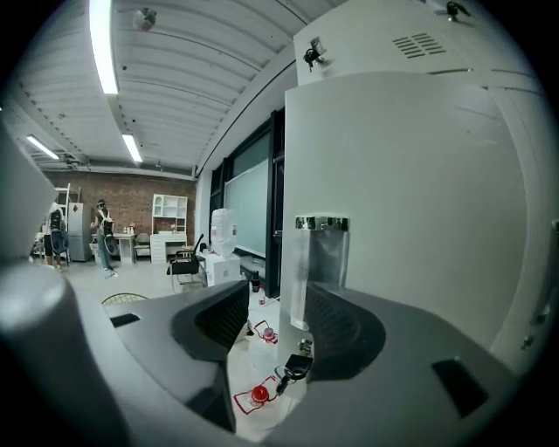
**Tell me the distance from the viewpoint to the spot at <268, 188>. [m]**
1.38 m

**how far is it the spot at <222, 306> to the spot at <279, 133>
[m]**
1.75 m

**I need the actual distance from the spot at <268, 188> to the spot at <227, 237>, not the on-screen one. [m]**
0.66 m

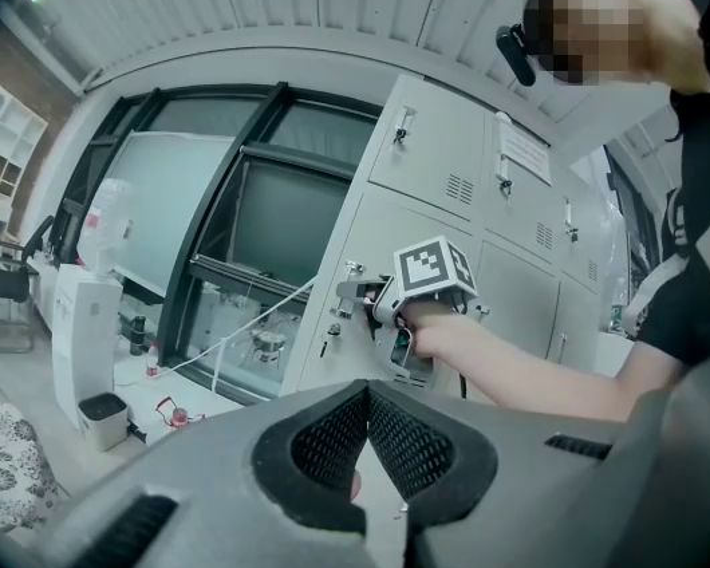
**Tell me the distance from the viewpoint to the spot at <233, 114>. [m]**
1.29 m

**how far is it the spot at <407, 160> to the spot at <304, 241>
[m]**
0.93 m

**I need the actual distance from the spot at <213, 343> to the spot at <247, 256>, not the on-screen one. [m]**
0.70 m

